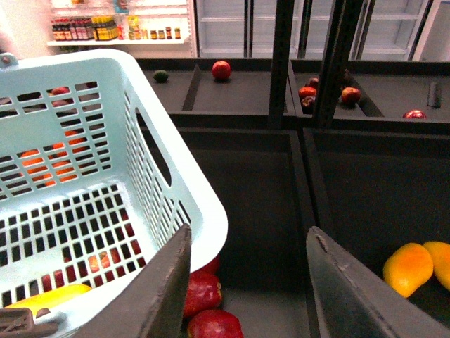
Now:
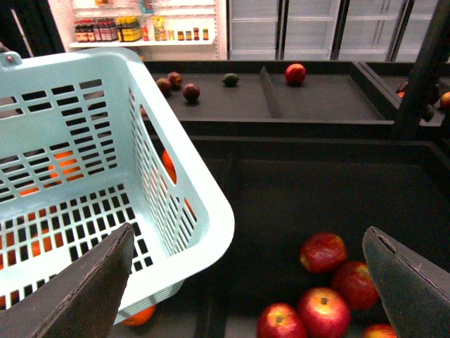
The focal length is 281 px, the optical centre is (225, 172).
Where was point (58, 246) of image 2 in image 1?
[50, 246]
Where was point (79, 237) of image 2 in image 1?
[72, 238]
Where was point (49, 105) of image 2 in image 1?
[44, 106]
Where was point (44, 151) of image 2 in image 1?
[38, 151]
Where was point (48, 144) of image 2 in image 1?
[42, 144]
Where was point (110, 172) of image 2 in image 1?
[103, 173]
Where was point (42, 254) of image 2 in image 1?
[34, 254]
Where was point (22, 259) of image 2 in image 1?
[13, 259]
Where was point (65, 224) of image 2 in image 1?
[58, 224]
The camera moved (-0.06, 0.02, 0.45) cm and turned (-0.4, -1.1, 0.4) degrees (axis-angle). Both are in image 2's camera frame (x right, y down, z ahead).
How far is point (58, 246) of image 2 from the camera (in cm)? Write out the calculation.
Match in image 1: (50, 246)
Lens distortion: small
Without the rotation = (50, 246) rotated by (0.4, 1.1, -0.4) degrees = (58, 244)
Disparity in y = 244 - 246 = -2 px, too small to triangulate
Depth by eye ≈ 36.5 cm
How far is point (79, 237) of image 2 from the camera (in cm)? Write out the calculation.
Match in image 1: (72, 238)
Lens distortion: small
Without the rotation = (72, 238) rotated by (0.4, 1.1, -0.4) degrees = (80, 236)
Disparity in x = 80 - 79 = 1 px, too small to triangulate
Depth by eye ≈ 37.5 cm
